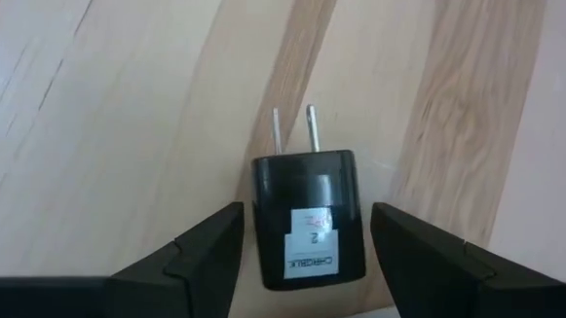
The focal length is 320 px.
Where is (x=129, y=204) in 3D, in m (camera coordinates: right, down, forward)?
(-0.056, 0.017, 0.114)

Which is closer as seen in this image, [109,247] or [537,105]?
[109,247]

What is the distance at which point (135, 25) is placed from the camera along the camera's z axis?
120 millimetres

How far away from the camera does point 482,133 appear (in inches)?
5.14

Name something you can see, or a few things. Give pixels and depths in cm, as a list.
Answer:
- black plug adapter (309, 219): 8.8 cm

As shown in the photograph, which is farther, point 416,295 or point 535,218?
point 535,218

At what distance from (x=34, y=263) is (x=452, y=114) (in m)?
0.17

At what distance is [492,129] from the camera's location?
0.13 meters

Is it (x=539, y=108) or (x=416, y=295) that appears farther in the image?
(x=539, y=108)

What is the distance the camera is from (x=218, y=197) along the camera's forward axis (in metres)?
0.12

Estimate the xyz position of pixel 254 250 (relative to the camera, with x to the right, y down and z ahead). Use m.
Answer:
(-0.011, 0.034, 0.117)

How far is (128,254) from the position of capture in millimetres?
112

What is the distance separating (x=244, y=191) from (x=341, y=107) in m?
0.05

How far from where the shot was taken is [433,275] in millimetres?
72

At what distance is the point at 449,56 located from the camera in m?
0.13

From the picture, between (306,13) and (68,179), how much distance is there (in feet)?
0.36

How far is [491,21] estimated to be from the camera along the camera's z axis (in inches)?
5.34

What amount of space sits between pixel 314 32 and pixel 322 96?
0.03 m
